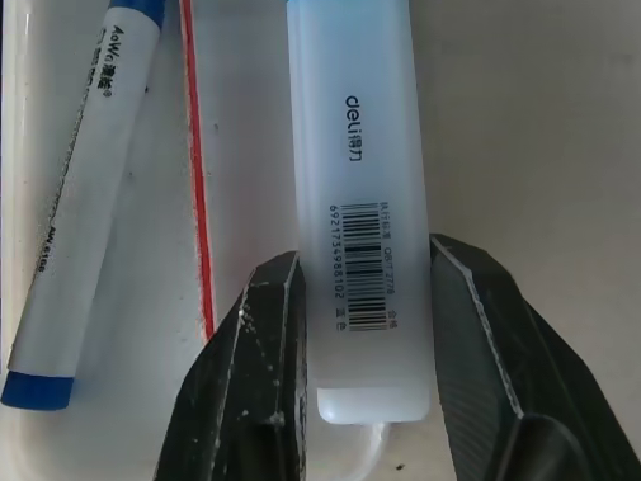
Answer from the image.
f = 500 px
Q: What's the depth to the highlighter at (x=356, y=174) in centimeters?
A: 9.3 centimetres
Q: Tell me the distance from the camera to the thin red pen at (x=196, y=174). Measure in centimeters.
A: 12.0 centimetres
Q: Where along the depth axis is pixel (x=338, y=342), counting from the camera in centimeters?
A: 9.4 centimetres
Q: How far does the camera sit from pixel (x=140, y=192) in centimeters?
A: 12.1 centimetres
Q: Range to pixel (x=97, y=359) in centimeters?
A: 11.4 centimetres
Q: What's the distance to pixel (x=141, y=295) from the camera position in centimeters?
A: 11.6 centimetres
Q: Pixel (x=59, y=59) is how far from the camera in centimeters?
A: 12.9 centimetres
